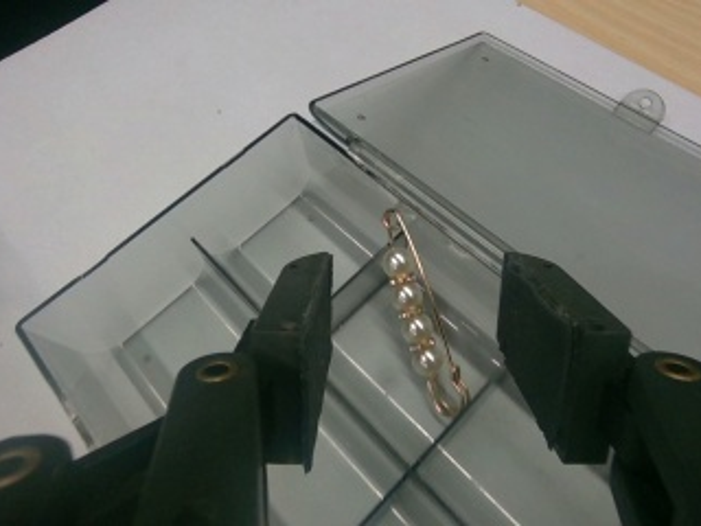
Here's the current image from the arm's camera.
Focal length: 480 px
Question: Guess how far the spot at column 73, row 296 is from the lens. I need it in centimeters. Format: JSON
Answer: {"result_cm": 16.7}

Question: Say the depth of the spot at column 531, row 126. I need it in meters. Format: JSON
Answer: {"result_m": 0.220}

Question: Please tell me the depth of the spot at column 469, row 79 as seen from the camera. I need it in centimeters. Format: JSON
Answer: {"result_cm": 23.8}

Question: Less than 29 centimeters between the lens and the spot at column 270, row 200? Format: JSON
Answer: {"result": true}

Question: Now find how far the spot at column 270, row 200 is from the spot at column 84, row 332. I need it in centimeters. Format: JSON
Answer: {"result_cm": 8.8}

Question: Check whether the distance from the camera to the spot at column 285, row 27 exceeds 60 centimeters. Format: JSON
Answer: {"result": false}

